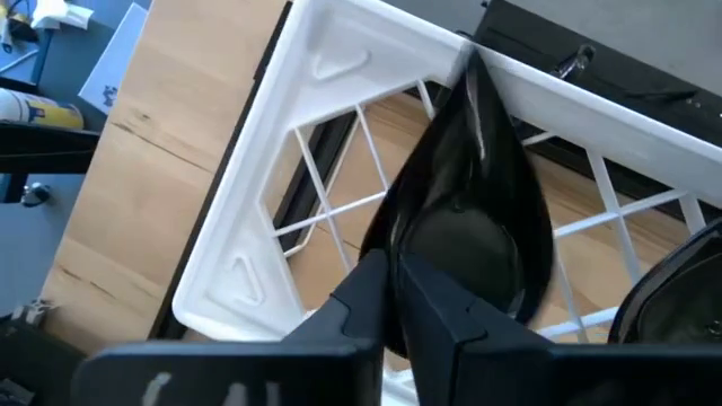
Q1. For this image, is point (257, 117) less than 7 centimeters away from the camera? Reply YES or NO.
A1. NO

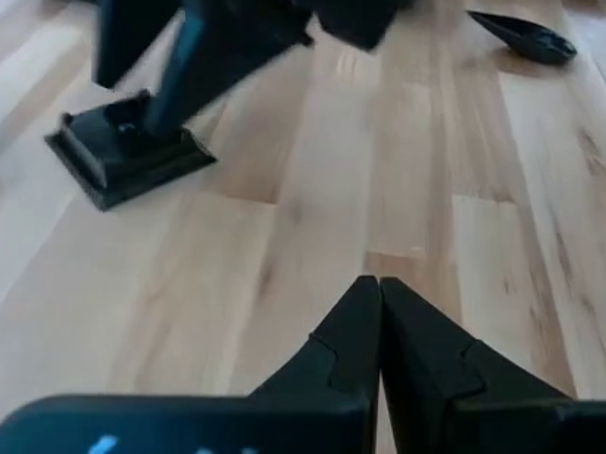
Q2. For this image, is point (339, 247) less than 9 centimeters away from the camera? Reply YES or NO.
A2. NO

